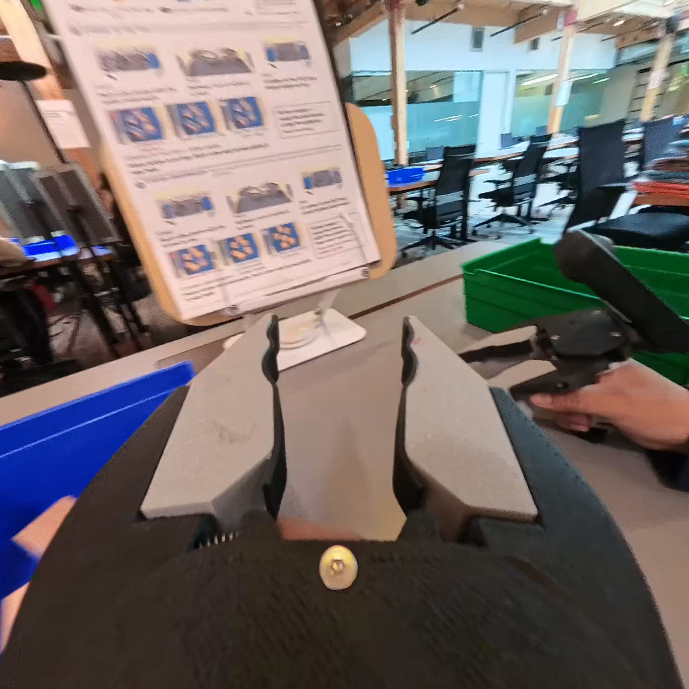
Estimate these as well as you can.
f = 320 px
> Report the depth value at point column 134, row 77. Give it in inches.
around 13.2 in
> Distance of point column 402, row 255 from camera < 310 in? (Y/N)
Y
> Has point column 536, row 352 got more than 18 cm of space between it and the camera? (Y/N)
Y
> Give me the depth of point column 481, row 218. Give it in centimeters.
around 433.2 cm
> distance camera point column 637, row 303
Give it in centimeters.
around 23.7 cm
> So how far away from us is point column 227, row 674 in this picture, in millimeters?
around 39 mm
